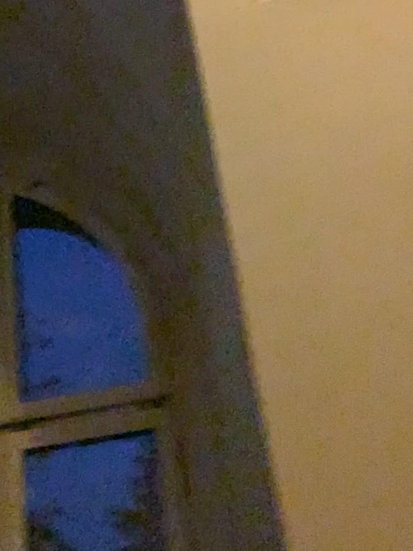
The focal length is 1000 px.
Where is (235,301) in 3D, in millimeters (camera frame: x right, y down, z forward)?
(49, 43, 1739)

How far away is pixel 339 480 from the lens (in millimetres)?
1576

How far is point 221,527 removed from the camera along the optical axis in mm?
2858

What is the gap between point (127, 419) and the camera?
3.14 metres

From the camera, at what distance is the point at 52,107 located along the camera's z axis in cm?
325

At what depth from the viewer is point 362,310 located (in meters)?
1.69

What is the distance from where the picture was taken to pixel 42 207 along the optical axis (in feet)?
12.1

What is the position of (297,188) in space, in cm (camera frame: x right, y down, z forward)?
(16, -16, 181)

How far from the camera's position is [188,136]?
7.57 ft

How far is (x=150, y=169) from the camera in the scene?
2930 mm

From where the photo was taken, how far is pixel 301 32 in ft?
6.41
